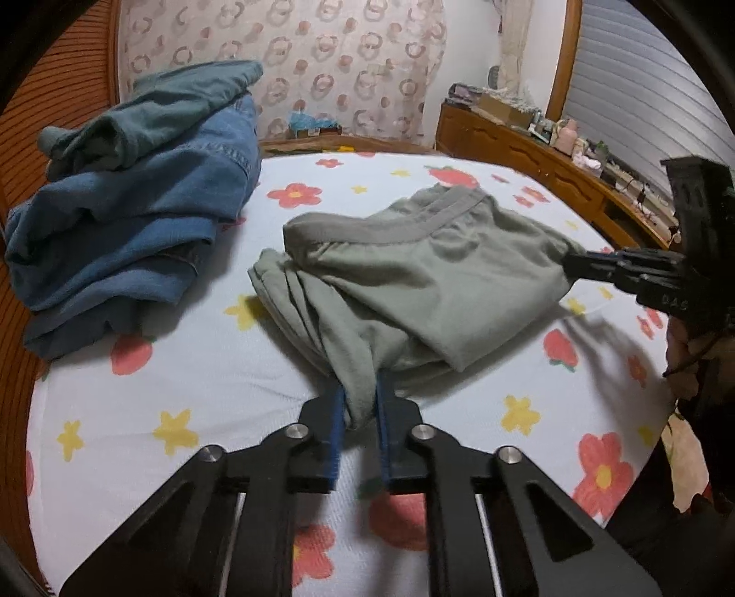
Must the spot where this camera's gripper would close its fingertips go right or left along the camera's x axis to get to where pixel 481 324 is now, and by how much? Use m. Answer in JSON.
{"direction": "right", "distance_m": 0.061}

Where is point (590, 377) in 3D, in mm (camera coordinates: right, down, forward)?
(164, 48, 149)

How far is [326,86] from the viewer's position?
1.493 meters

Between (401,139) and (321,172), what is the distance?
198.2 centimetres

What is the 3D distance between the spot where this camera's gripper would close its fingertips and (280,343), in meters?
0.048

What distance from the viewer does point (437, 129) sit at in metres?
1.926

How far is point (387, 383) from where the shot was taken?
0.350ft

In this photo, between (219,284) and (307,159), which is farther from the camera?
(307,159)

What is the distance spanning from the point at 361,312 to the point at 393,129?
2.164 meters

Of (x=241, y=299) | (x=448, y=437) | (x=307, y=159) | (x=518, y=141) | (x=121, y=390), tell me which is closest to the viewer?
(x=448, y=437)

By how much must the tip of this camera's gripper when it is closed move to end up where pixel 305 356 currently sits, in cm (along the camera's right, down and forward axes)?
(-2.6, -1.2, 0.5)

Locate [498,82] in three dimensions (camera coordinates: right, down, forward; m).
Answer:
(1.024, -1.675, 1.414)

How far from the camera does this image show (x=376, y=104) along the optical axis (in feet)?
5.435

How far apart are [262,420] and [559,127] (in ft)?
6.623

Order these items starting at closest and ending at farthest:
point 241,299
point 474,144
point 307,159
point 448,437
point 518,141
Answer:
point 448,437, point 241,299, point 307,159, point 518,141, point 474,144

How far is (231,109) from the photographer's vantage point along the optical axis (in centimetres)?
16.9

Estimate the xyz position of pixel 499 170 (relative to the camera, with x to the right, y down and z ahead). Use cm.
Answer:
(25.0, -24.9, 42.3)

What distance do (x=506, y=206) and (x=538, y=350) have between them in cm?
22.5

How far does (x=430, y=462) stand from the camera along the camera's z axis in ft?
0.219

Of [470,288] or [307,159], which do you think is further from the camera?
[307,159]

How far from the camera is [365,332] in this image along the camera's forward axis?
12.5 centimetres

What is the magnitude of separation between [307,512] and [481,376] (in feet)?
0.368

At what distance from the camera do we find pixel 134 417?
104 millimetres

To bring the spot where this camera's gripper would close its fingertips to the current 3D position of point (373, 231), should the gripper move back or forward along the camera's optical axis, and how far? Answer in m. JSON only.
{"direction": "forward", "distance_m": 0.024}

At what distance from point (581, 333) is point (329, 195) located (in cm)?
25.8

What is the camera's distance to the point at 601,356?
162mm

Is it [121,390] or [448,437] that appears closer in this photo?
[448,437]
